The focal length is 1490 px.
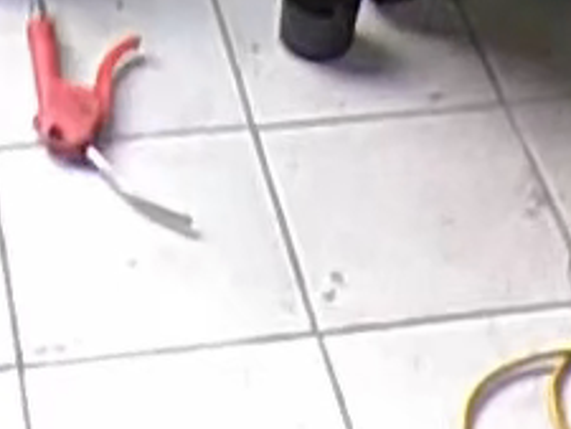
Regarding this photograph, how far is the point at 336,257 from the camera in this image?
3.280 ft

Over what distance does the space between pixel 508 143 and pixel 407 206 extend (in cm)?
10.5

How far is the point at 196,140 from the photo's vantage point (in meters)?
1.061

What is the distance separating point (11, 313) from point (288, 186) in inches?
8.72

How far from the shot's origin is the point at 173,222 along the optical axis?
99.4cm

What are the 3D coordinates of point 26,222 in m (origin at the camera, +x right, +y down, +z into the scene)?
(-0.170, 0.005, 0.972)

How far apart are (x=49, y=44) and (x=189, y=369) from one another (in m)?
0.288

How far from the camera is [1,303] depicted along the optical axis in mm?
936

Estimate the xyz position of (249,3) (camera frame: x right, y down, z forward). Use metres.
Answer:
(-0.028, -0.163, 1.173)

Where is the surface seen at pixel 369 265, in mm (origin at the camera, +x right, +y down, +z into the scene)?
(56, 34, 1004)

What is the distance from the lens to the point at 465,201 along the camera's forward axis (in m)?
1.060

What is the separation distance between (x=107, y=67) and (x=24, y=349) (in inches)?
8.96

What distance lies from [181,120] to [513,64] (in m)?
0.252

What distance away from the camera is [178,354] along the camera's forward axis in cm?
93.1

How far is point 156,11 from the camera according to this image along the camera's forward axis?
1139mm

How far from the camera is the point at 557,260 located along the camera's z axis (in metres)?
1.013

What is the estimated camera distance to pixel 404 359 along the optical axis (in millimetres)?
963

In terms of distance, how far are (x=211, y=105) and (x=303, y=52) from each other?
0.099m
